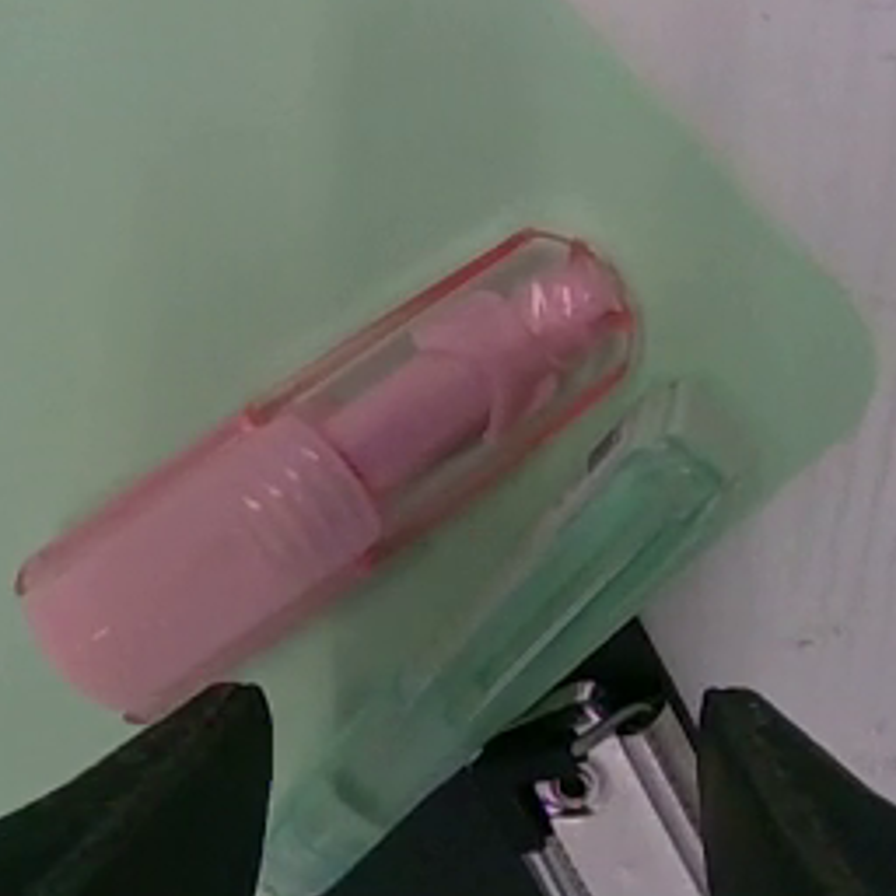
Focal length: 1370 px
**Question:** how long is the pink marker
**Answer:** 85 millimetres

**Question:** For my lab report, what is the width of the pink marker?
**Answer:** 24 millimetres

